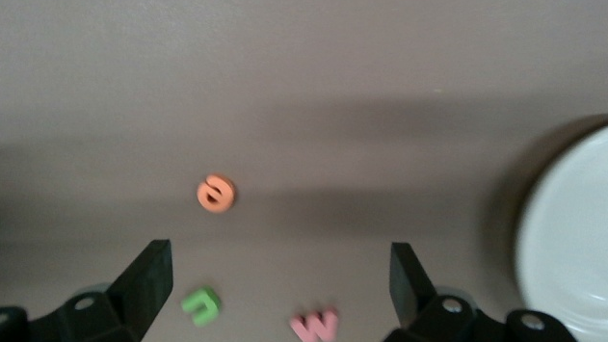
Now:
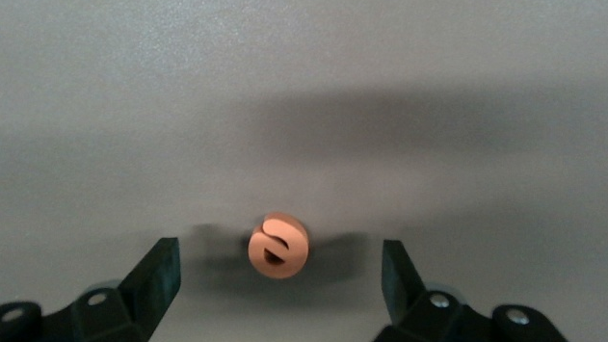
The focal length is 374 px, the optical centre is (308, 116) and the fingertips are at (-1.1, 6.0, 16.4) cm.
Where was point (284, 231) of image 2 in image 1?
[219, 183]
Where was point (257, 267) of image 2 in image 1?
[202, 203]
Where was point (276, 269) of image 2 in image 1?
[212, 205]
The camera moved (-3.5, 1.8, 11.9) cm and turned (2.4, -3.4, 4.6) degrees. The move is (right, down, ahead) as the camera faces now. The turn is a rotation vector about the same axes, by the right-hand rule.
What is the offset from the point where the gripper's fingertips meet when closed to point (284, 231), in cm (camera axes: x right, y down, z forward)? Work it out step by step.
Same point in image 1: (219, 183)
Lens distortion: small
Corrected for the turn = (219, 183) rotated by (-2.4, 3.4, -4.6) degrees = (248, 204)
Shift in x = 248 - 284 = -36 px
Pixels from centre = 248 - 308 = -60 px
Depth = (focal length * move right - pixels from centre * move ahead) / shift = (374 * (-3.5) - (-60) * 11.9) / (-36) = (-1309 - (-714)) / (-36) = -595 / (-36) = 16.5 cm
Right of the camera = (x - centre x) * depth / focal length = (284 - 308) * 16.5 / 374 = -1.1 cm
Down from the camera = (y - centre y) * depth / focal length = (231 - 116) * 16.5 / 374 = 5.1 cm
From the fingertips = (right, down, depth) - fingertips = (-1.1, 5.1, 16.5) - (-1.1, 6.0, 16.4) = (0.0, -0.9, 0.1) cm
Would the fingertips close on that exact spot? yes
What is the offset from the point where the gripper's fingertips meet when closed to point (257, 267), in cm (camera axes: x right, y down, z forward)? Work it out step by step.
Same point in image 1: (202, 203)
Lens distortion: small
Corrected for the turn = (202, 203) rotated by (-2.4, 3.4, -4.6) degrees = (232, 226)
Shift in y = 226 - 267 = -41 px
Pixels from centre = 226 - 116 = 110 px
Depth = (focal length * move down - pixels from centre * move ahead) / shift = (374 * 1.8 - 110 * 11.9) / (-41) = (673.2 - 1309) / (-41) = -635.8 / (-41) = 15.5 cm
Right of the camera = (x - centre x) * depth / focal length = (257 - 308) * 15.5 / 374 = -2.1 cm
Down from the camera = (y - centre y) * depth / focal length = (267 - 116) * 15.5 / 374 = 6.3 cm
From the fingertips = (right, down, depth) - fingertips = (-2.1, 6.3, 15.5) - (-1.1, 6.0, 16.4) = (-1.0, 0.3, -0.9) cm
Would the fingertips close on that exact spot? yes
